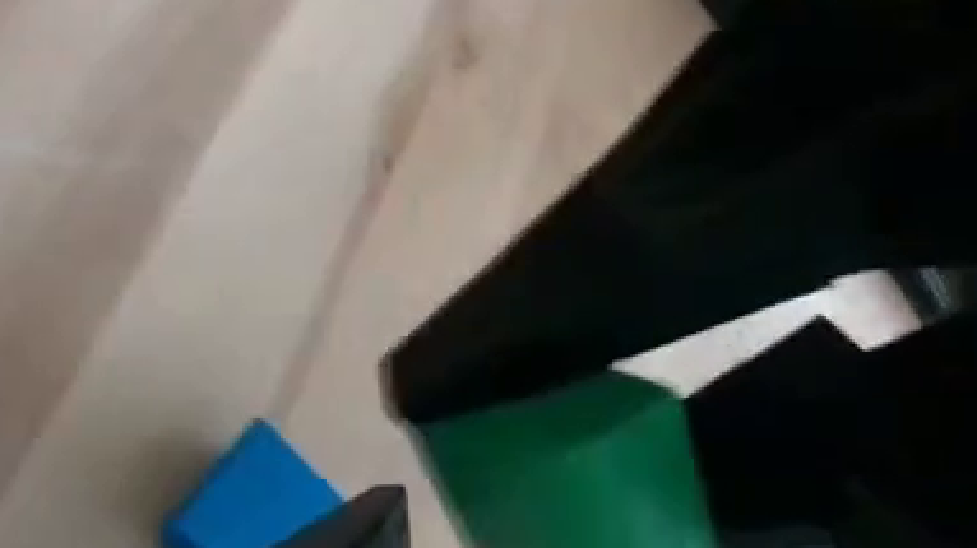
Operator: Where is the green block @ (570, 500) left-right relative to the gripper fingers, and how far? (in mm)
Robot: Left by 7 mm.
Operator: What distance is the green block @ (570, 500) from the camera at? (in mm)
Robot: 96 mm.
